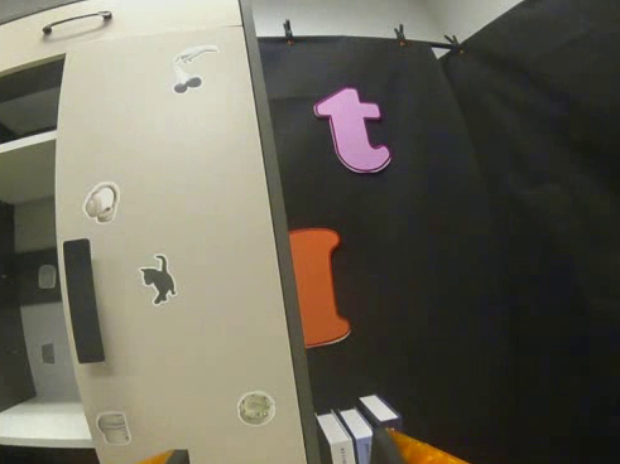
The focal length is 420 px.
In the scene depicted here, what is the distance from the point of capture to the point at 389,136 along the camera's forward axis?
1.125 m

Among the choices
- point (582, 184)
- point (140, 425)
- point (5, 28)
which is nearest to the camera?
point (140, 425)

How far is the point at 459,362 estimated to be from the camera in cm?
99.9

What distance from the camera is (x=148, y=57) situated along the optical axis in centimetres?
48.4

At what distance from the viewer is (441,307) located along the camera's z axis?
1.025 m

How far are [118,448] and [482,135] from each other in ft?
4.036

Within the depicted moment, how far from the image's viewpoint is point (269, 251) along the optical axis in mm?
457

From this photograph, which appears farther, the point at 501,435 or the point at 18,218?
the point at 501,435

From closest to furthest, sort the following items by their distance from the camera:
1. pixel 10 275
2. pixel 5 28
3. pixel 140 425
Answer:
pixel 140 425 < pixel 5 28 < pixel 10 275

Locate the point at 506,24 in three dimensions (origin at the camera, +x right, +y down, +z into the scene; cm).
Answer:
(61.4, -73.3, 97.7)

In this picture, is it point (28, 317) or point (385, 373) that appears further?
point (385, 373)

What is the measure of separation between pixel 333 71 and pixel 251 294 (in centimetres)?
96.3

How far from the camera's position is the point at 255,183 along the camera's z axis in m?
0.471

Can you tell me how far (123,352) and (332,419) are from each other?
0.452 meters

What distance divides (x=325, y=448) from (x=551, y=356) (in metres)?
0.685

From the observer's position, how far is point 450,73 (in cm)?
122.5

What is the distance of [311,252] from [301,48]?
29.15 inches

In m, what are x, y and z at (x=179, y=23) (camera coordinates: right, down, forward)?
(-0.185, -0.370, 0.519)

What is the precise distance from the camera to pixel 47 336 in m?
0.656

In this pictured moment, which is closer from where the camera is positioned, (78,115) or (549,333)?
(78,115)

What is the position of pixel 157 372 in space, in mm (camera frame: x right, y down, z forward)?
(-170, 177, 401)

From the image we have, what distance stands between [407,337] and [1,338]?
93.6cm

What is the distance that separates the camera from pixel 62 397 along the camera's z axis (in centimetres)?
60.9
